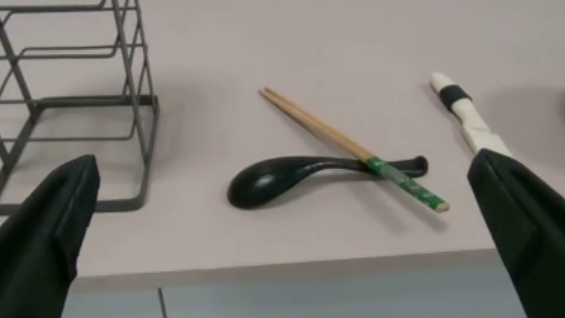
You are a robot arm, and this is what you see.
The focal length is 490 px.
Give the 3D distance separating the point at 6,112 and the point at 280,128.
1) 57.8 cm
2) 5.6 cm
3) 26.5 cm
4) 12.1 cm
3) 26.5 cm
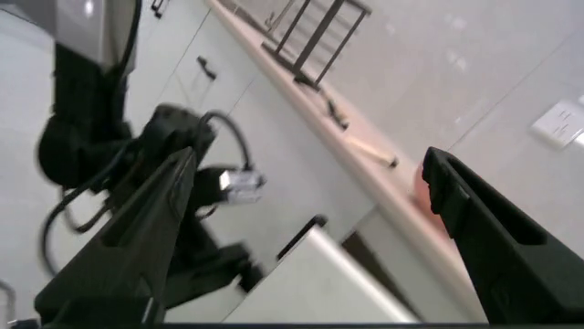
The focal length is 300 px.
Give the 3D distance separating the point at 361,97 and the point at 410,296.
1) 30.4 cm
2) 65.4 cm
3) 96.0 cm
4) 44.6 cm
3) 96.0 cm
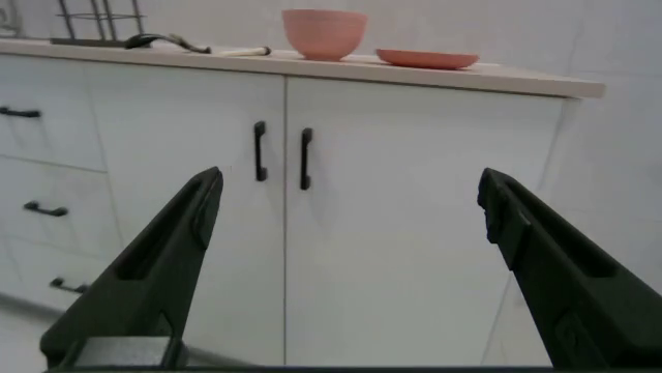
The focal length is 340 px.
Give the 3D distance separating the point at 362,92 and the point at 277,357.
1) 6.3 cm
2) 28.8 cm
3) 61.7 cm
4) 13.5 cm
3) 61.7 cm
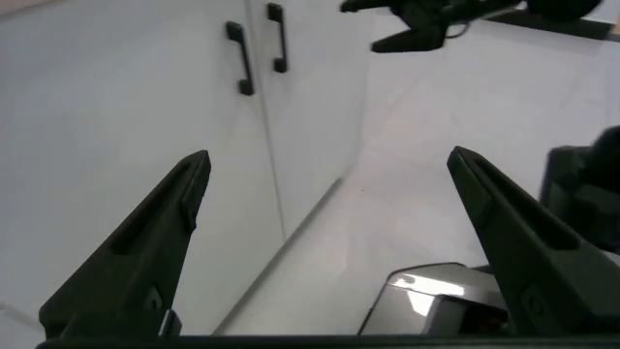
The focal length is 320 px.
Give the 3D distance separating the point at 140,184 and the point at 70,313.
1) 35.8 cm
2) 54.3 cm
1) 35.8 cm
